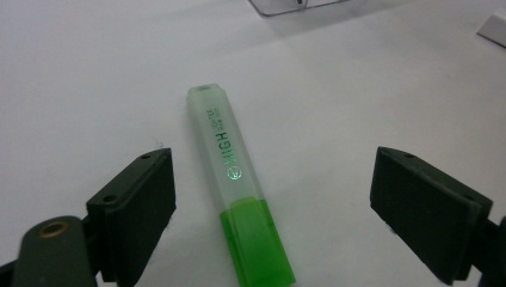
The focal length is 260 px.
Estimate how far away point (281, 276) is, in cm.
11.3
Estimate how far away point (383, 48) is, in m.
0.221
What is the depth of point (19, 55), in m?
0.178
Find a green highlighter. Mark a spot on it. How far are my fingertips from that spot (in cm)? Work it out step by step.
Where the fingertips would meet: pixel (274, 160), depth ≈ 11.4 cm
Green highlighter: pixel (255, 246), depth ≈ 11.6 cm
Forward = object depth - fingertip depth = 11.6 - 11.4 = 0.2 cm
Right of the fingertips ≈ -0.8 cm
Down from the fingertips ≈ 3.9 cm
Straight-line distance = sqrt(forward^2 + right^2 + down^2) = sqrt(0.2^2 + (-0.8)^2 + 3.9^2) = 4.0 cm
